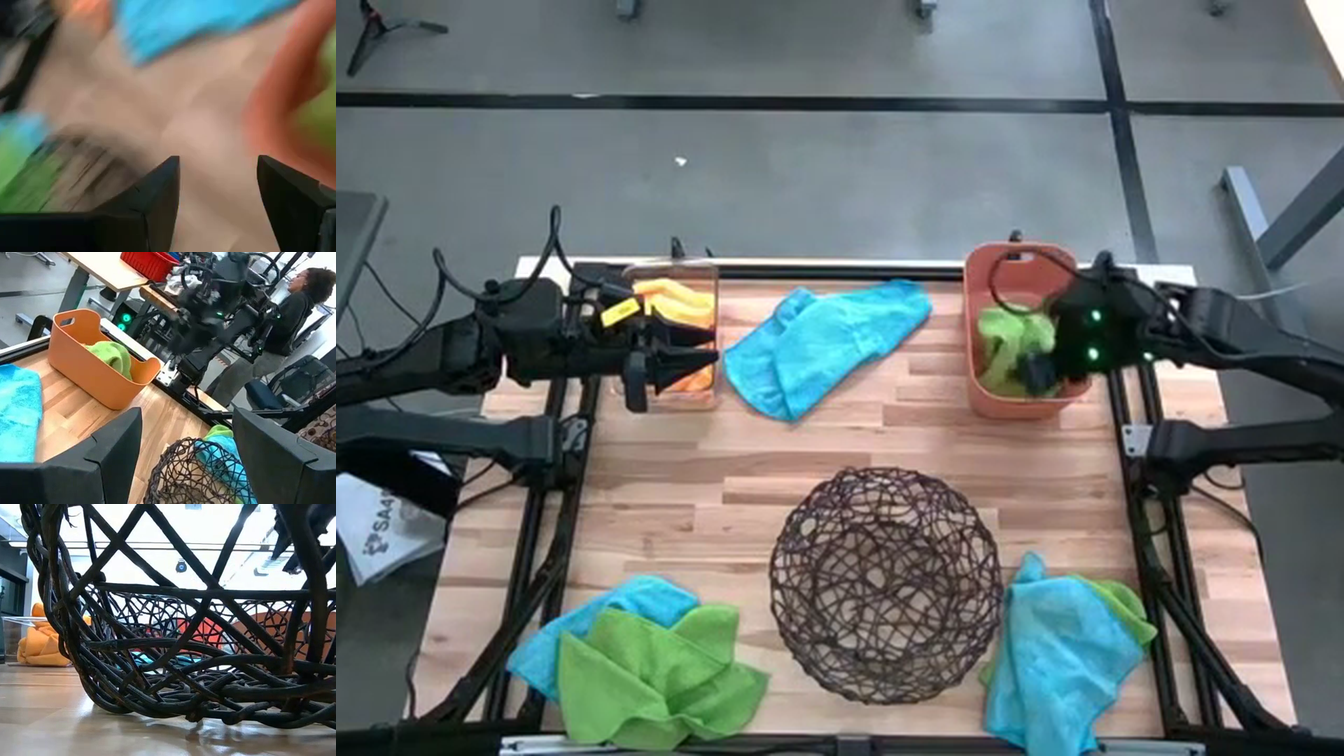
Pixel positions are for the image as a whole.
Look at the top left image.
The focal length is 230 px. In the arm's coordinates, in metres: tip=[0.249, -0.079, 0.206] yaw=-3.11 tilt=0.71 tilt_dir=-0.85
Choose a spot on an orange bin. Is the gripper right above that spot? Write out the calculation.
Orange bin: pixel (272, 105)
Going straight down, the gripper lands at: (287, 165)
Gap right in the picture ≈ -0.015 m
Gap up in the picture ≈ 0.082 m
Picture right, in the arm's axes = (cos(yaw), sin(yaw)) = (cos(-3.11), sin(-3.11)) = (-1.000, -0.032)
Picture up, in the arm's axes = (-sin(yaw), cos(yaw)) = (0.032, -1.000)
Move = gap right × picture right + gap up × picture up = -0.015 × (-1.000, -0.032) + 0.082 × (0.032, -1.000) = (0.018, -0.082) m
Goal = tip + move = (0.249, -0.079) + (0.018, -0.082) = (0.267, -0.161) m
Distance to move = √(0.018² + (-0.082)²) = 0.084 m
Lined up (within 0.02 m)? 0.084 ≥ 0.02, so no
